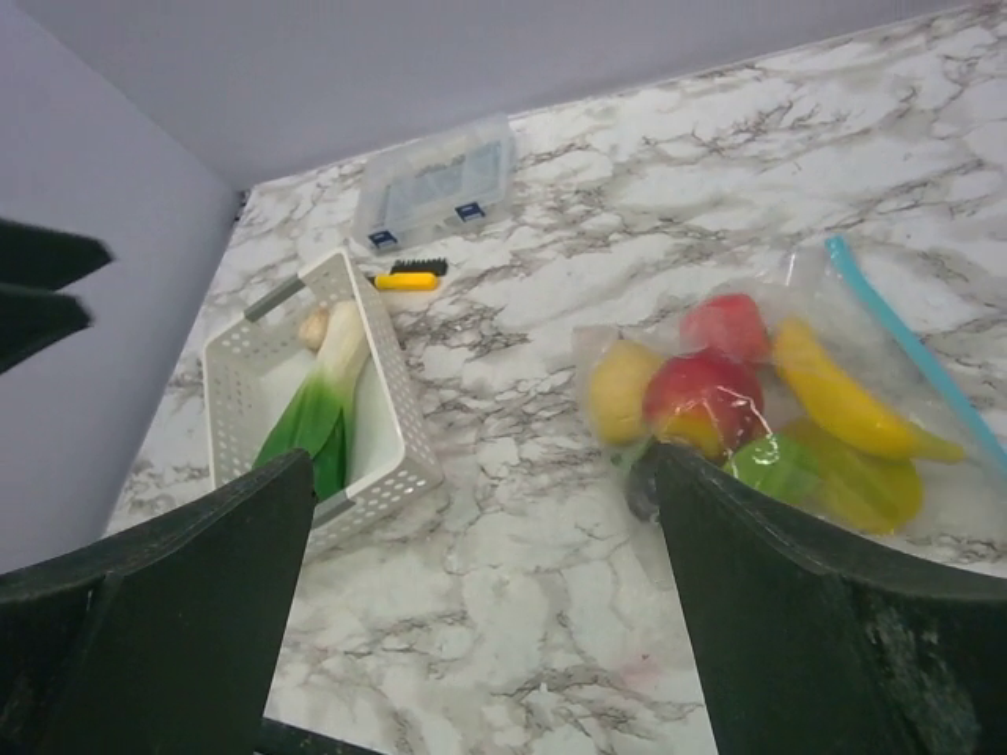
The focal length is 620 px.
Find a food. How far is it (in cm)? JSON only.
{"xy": [837, 401], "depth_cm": 38.7}
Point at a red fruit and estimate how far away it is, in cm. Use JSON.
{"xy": [726, 323], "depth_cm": 45.7}
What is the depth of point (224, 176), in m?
1.001
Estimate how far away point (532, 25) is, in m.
0.677
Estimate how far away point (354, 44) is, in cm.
73.7
